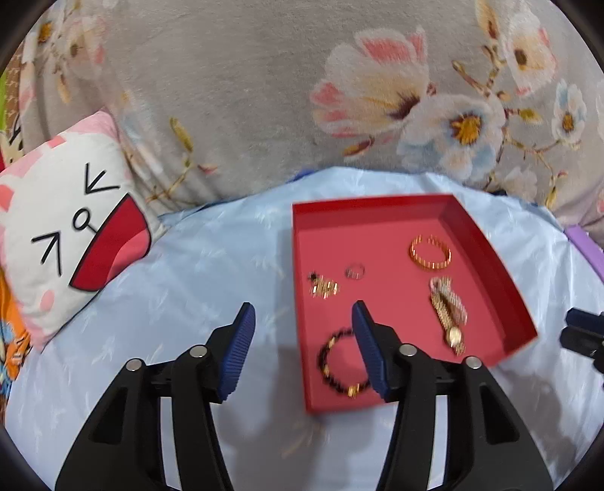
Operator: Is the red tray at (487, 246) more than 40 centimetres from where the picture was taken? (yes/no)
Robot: No
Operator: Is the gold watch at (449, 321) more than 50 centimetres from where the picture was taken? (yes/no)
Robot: No
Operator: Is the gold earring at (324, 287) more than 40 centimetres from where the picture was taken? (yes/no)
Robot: No
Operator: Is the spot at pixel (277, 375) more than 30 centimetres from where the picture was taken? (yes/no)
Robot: No
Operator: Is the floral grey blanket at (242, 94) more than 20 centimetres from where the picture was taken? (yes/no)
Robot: Yes
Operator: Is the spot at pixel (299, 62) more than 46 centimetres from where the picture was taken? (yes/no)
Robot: No
